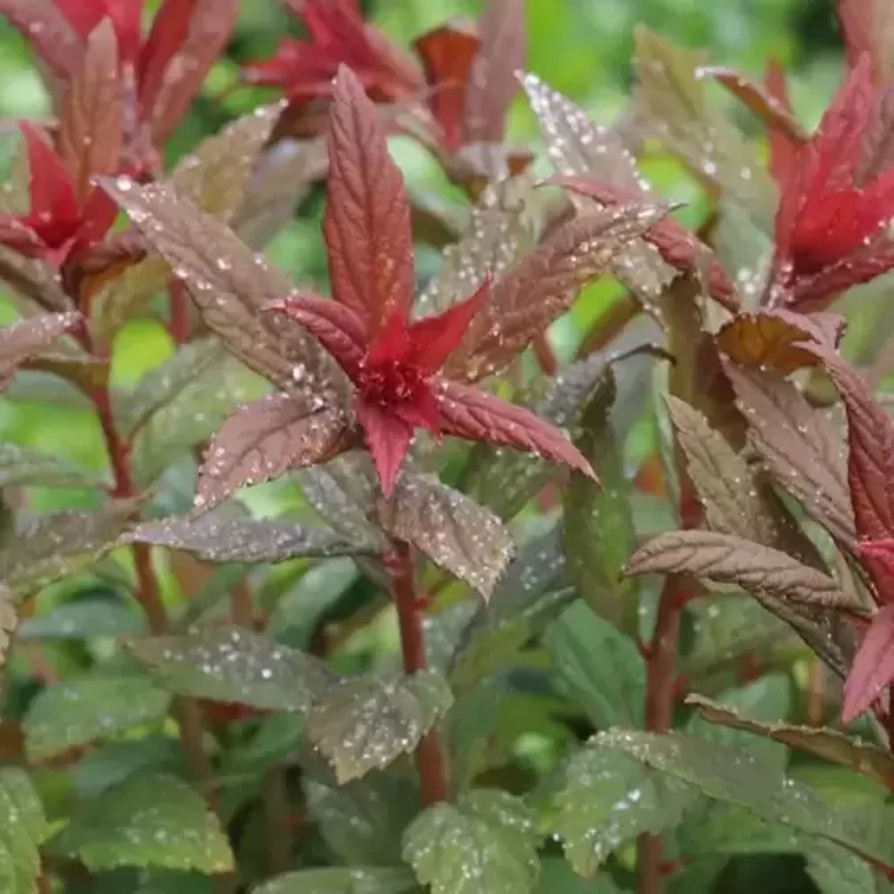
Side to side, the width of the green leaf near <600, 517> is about 11 mm.
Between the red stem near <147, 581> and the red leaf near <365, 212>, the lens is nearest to the red leaf.
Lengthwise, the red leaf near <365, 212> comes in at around 40 mm.
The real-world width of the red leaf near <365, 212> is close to 13 mm.
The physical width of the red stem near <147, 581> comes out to 4 mm.
